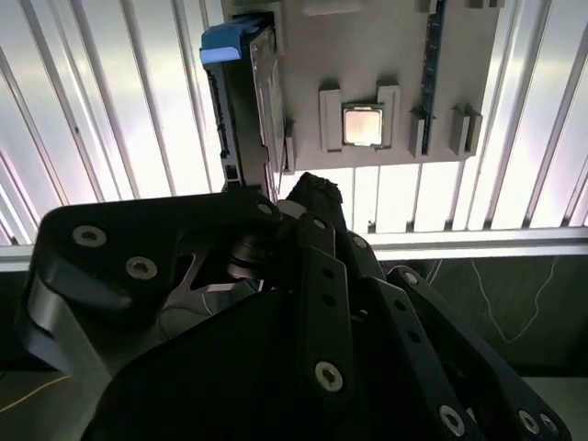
Which one's further back, the processor chip at pixel column 360, row 124 or the spot at column 531, row 296? the spot at column 531, row 296
Work out how far the processor chip at pixel column 360, row 124 is from the spot at column 196, row 205. (in cm) 24.0 cm
whats closer to the camera the spot at column 267, row 161 or the spot at column 415, row 322 the spot at column 415, row 322
Could you work out the distance between the spot at column 267, row 161 and the spot at column 415, row 322? (in cm) 11.5 cm
Find the depth of the spot at column 132, row 197. (in cm) 38.9 cm
